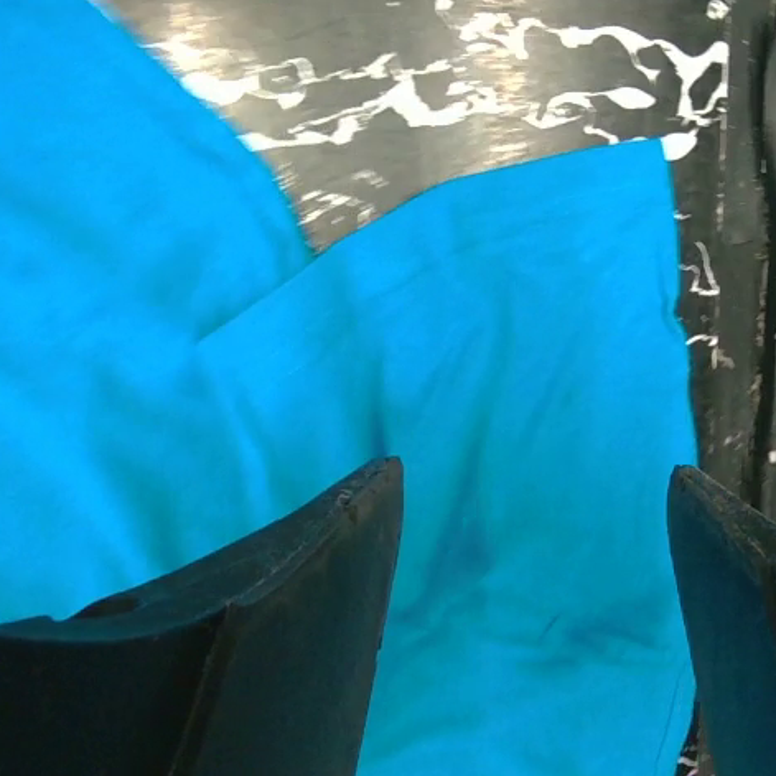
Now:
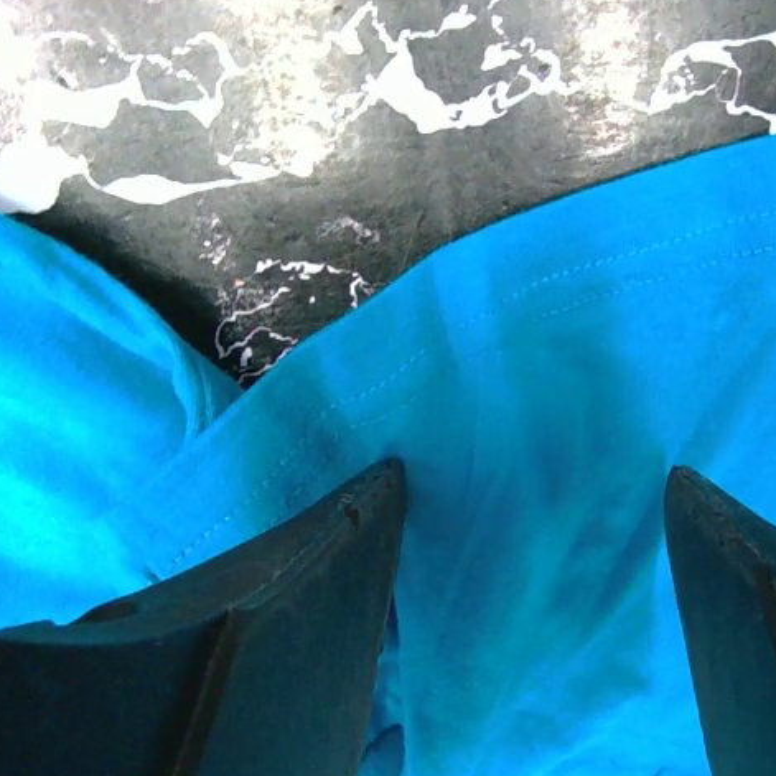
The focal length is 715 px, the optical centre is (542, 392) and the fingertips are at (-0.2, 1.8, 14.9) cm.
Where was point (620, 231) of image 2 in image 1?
[526, 194]
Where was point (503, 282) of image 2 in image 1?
[458, 219]
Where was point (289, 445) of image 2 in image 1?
[322, 307]
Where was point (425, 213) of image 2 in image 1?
[414, 171]
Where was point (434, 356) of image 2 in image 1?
[418, 259]
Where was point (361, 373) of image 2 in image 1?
[373, 266]
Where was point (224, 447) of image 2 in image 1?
[281, 302]
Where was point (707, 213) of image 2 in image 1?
[576, 188]
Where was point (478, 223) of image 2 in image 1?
[445, 180]
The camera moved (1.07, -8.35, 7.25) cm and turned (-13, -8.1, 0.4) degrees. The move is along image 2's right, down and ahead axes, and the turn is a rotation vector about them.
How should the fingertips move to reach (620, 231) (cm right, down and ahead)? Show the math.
Same point in image 1: (526, 194)
Lens distortion: small
Corrected for the turn = (526, 194) rotated by (13, 8.1, -0.4) degrees = (629, 1)
Parallax in y = 1 - 231 = -230 px
Pixels from centre = 1 - 392 = -391 px
Depth = (focal length * move down - pixels from centre * move ahead) / parallax = (715 * (-8.35) - (-391) * 7.25) / (-230) = (-5970.25 - (-2834.75)) / (-230) = -3135.5 / (-230) = 13.6 cm
Right of the camera = (x - centre x) * depth / focal length = (620 - 542) * 13.6 / 715 = 1.5 cm
Down from the camera = (y - centre y) * depth / focal length = (231 - 392) * 13.6 / 715 = -3.1 cm
Offset = (right, down, depth) - fingertips = (1.5, -3.1, 13.6) - (-0.2, 1.8, 14.9) = (1.7, -4.9, -1.3) cm
Between the fingers? no
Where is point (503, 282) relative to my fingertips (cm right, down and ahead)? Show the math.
Same point in image 1: (458, 219)
Lens distortion: small
Corrected for the turn = (458, 219) rotated by (13, 8.1, -0.4) degrees = (555, 36)
Parallax in y = 36 - 282 = -246 px
Pixels from centre = 36 - 392 = -356 px
Depth = (focal length * move down - pixels from centre * move ahead) / parallax = (715 * (-8.35) - (-356) * 7.25) / (-246) = (-5970.25 - (-2581)) / (-246) = -3389.25 / (-246) = 13.8 cm
Right of the camera = (x - centre x) * depth / focal length = (503 - 542) * 13.8 / 715 = -0.8 cm
Down from the camera = (y - centre y) * depth / focal length = (282 - 392) * 13.8 / 715 = -2.1 cm
Offset = (right, down, depth) - fingertips = (-0.8, -2.1, 13.8) - (-0.2, 1.8, 14.9) = (-0.6, -3.9, -1.1) cm
Between the fingers? no
